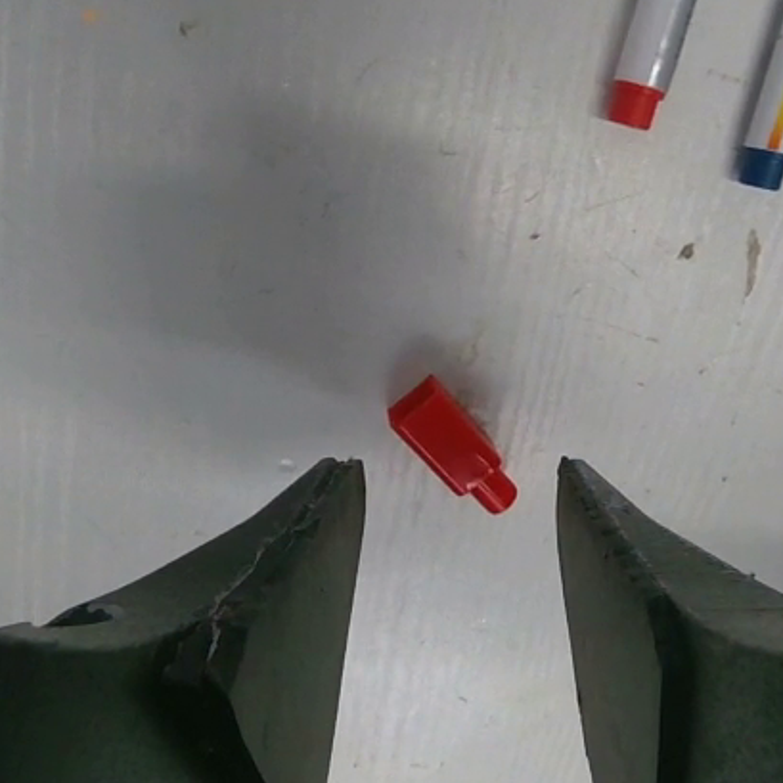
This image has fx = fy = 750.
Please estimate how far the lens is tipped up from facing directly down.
23°
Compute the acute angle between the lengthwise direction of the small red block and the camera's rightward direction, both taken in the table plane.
46°
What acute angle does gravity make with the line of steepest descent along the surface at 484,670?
90°
